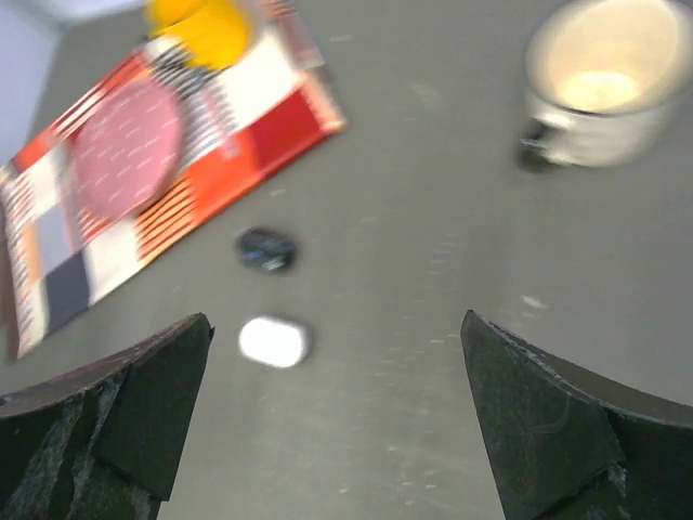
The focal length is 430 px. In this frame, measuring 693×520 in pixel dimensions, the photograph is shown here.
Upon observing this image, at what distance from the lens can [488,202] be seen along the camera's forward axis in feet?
1.192

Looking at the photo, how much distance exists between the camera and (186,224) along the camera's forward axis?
0.488 meters

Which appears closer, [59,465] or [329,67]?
[59,465]

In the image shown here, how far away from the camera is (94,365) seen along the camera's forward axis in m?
0.095

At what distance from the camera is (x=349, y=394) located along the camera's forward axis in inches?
14.76

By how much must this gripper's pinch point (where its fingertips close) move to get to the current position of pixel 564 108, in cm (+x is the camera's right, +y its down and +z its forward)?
(14.4, -11.9, 12.1)

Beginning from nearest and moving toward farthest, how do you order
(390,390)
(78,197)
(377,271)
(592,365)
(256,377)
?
(592,365)
(390,390)
(377,271)
(256,377)
(78,197)

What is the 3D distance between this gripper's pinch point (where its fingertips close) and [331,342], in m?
0.249

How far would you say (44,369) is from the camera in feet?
1.789

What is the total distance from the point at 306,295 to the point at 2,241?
0.551 metres

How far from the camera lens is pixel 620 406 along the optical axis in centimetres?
7.2

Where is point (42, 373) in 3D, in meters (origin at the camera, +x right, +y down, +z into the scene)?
(-0.395, 0.143, 0.546)

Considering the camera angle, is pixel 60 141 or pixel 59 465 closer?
pixel 59 465

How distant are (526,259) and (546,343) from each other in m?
0.068

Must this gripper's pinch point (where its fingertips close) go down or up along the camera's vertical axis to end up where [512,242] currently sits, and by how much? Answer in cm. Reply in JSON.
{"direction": "up", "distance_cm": 3.8}

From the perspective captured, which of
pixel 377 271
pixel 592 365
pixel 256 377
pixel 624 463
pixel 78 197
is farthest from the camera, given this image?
pixel 78 197

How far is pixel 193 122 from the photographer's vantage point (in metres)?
0.529

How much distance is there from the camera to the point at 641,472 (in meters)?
0.061

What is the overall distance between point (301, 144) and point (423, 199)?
14.6 centimetres

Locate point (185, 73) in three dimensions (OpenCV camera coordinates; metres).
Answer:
(-0.212, -0.251, 0.556)

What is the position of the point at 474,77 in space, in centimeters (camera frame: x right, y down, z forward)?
(12.0, -17.4, 39.4)

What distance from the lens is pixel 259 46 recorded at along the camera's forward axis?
1.668 ft

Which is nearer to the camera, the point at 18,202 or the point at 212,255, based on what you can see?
the point at 212,255

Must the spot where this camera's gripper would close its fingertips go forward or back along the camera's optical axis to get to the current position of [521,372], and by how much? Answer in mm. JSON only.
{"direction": "back", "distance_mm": 48}

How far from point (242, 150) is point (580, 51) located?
0.342m

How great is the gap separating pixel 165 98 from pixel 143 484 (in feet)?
1.807

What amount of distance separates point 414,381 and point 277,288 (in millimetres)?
164
